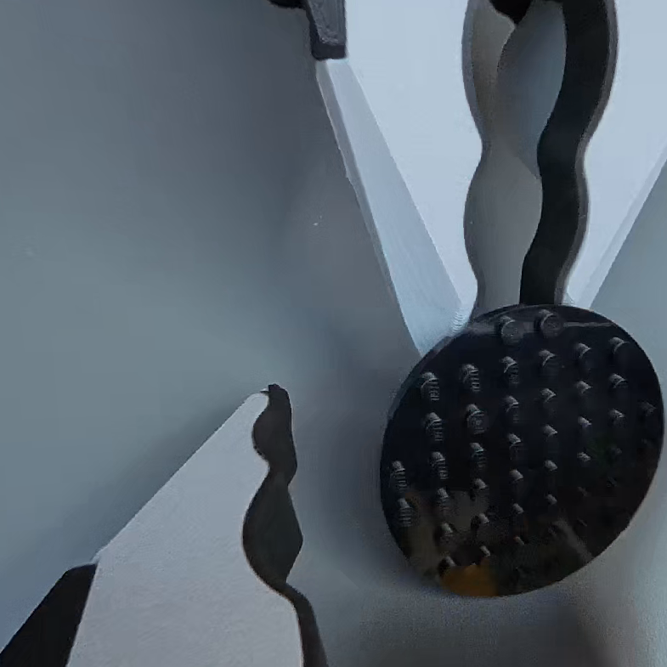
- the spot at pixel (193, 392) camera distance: 174 mm
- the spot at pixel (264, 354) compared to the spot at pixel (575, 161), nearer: the spot at pixel (575, 161)
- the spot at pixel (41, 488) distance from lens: 170 mm
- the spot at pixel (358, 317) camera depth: 176 mm
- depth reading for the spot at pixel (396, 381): 167 mm
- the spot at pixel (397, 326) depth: 173 mm
